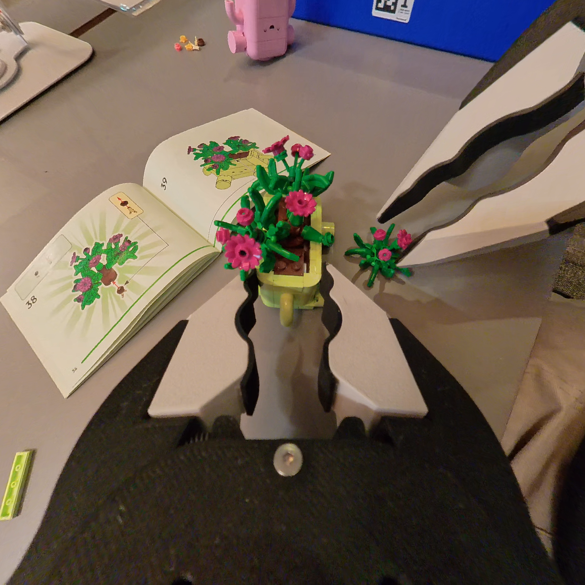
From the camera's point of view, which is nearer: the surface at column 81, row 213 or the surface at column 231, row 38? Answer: The surface at column 81, row 213
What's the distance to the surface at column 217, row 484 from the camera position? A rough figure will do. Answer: 5 cm
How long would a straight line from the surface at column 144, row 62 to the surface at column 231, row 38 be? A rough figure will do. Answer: 12 cm
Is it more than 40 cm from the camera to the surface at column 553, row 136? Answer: No
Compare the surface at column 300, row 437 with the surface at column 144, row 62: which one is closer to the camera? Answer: The surface at column 300, row 437
